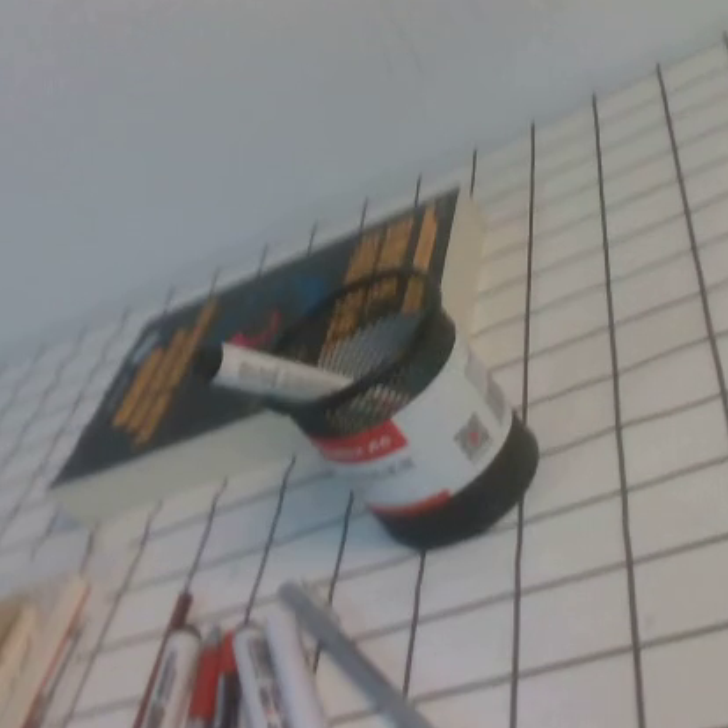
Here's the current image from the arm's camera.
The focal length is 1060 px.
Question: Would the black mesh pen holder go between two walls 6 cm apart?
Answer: Nope.

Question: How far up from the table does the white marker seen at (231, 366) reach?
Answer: Roughly 13.0 cm.

